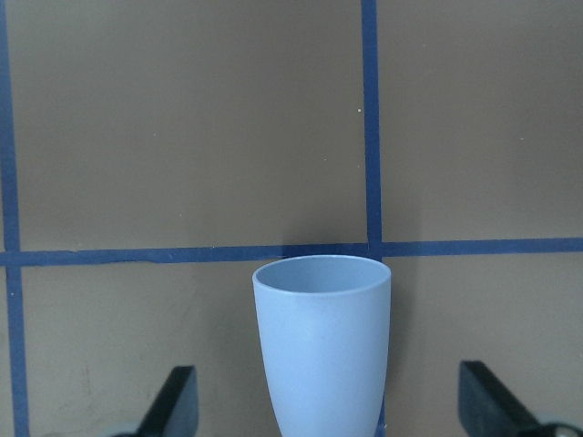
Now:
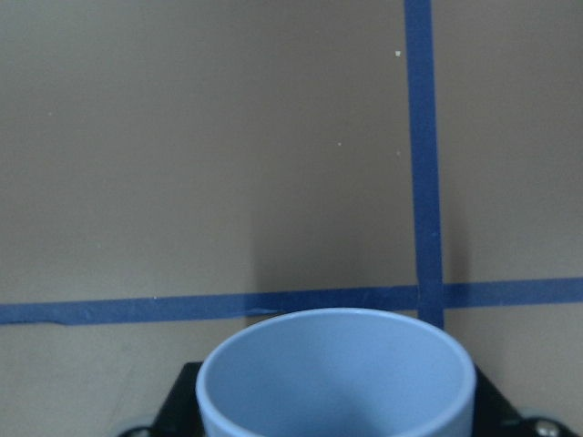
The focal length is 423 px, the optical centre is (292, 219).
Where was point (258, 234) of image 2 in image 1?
[276, 210]
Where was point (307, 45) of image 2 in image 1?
[309, 103]
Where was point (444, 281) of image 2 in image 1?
[382, 240]
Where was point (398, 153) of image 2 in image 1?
[358, 166]
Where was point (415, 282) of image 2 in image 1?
[366, 241]
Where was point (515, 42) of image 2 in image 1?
[424, 107]
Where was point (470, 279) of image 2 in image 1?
[397, 239]
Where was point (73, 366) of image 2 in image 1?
[160, 288]
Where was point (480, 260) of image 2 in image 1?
[403, 229]
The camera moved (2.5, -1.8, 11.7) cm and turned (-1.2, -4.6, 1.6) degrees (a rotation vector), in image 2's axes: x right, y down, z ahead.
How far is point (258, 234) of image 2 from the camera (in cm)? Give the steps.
Match in image 1: (276, 210)
Lens distortion: small
Without the rotation = (276, 210) rotated by (1.2, 4.6, -1.6) degrees = (310, 201)
Shift in x = 310 - 258 = 52 px
Pixels from centre = 310 - 292 = 18 px
Depth = (focal length * move right - pixels from centre * move ahead) / shift = (423 * 2.5 - 18 * 11.7) / 52 = (1057.5 - 210.6) / 52 = 846.9 / 52 = 16.3 cm
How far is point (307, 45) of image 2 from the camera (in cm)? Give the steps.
Match in image 1: (309, 103)
Lens distortion: small
Without the rotation = (309, 103) rotated by (1.2, 4.6, -1.6) degrees = (340, 92)
Shift in y = 92 - 45 = 47 px
Pixels from centre = 92 - 219 = -127 px
Depth = (focal length * move down - pixels from centre * move ahead) / shift = (423 * (-1.8) - (-127) * 11.7) / 47 = (-761.4 - (-1485.9)) / 47 = 724.5 / 47 = 15.4 cm
